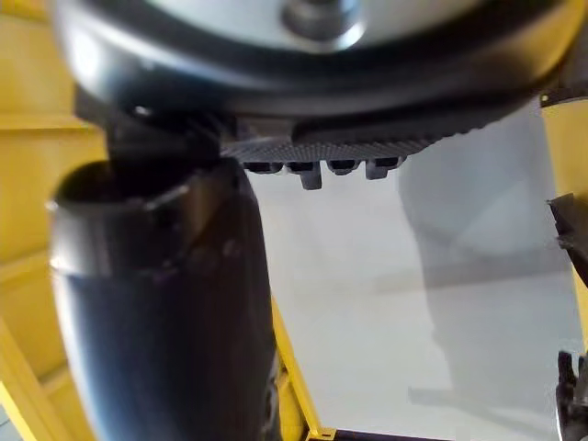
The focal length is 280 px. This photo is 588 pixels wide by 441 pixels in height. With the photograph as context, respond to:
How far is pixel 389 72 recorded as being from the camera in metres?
0.062

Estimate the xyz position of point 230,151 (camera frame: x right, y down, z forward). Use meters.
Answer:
(-0.018, -0.019, 0.071)

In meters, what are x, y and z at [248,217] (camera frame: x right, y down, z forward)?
(-0.013, -0.002, 0.070)

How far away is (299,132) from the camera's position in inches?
2.73

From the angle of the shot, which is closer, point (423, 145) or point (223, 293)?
point (223, 293)

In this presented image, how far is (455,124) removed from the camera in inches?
2.84

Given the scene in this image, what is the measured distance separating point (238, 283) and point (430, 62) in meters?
0.065

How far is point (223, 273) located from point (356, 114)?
1.89 inches

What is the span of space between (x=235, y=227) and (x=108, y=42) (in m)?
0.044

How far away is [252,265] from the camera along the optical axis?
7.0 cm

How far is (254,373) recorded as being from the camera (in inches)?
2.61

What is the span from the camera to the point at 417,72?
0.202 ft

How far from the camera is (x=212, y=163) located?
60mm

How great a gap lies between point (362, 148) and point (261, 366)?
66mm

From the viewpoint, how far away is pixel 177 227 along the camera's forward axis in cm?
5.0

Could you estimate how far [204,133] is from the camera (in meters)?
0.061

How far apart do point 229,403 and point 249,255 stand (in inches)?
1.27

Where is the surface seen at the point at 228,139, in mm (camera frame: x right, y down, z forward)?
(-17, -21, 66)

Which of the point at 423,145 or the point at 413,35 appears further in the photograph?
the point at 423,145

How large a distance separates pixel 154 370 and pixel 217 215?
0.103 feet
